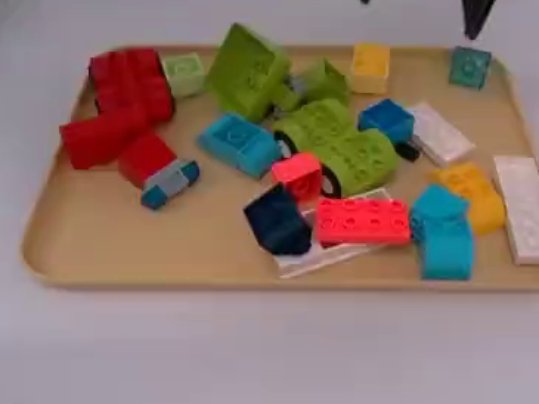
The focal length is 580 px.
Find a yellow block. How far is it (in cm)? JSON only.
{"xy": [462, 180], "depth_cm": 42.8}
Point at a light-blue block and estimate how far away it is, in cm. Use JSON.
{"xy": [234, 139], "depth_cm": 45.2}
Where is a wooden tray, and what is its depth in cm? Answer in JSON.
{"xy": [92, 238], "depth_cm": 41.2}
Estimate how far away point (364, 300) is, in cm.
38.7
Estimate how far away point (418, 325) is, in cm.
37.6
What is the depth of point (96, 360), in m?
0.356
